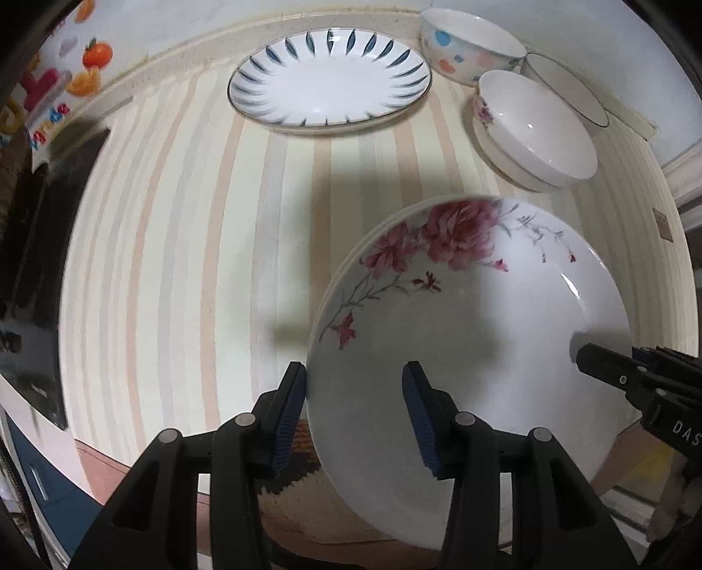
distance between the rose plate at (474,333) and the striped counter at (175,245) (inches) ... 8.3
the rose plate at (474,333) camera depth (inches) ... 5.5
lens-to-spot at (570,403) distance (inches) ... 4.6
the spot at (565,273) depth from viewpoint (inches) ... 4.9
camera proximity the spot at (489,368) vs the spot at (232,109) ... spot at (489,368)
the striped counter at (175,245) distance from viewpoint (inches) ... 6.5
